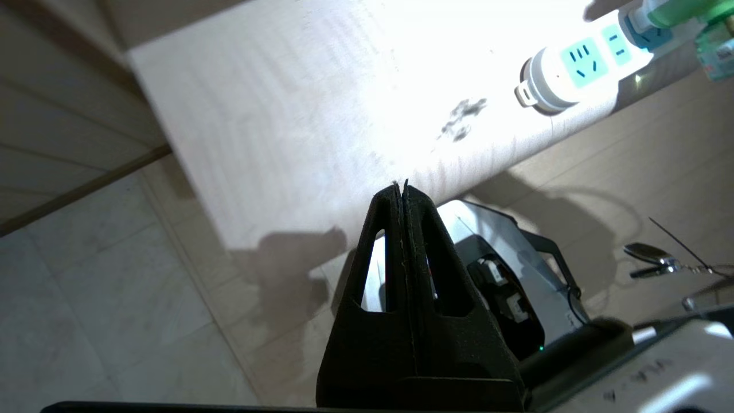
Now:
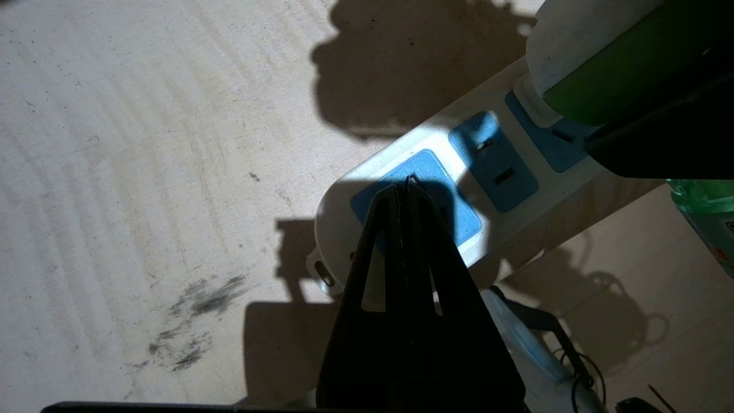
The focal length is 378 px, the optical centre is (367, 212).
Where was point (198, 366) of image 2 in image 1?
[460, 147]
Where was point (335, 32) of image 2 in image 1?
out of view
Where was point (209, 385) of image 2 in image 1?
[464, 156]
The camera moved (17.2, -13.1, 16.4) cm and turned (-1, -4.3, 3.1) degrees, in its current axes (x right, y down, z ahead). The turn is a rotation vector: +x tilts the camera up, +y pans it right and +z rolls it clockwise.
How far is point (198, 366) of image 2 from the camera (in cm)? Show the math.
In image 1: (460, 147)
Lens distortion: small
Corrected for the turn = (460, 147) rotated by (1, 4.3, -3.1) degrees = (487, 133)
Shift in x = 487 - 198 = 289 px
Pixels from centre = 487 - 367 = 120 px
Depth = (focal length * move right - pixels from centre * move ahead) / shift = (378 * 17.2 - 120 * 16.4) / 289 = (6501.6 - 1968) / 289 = 4533.6 / 289 = 15.7 cm
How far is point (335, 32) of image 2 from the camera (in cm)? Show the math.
In image 1: out of view, so can't triangulate
Depth ≈ 16.7 cm
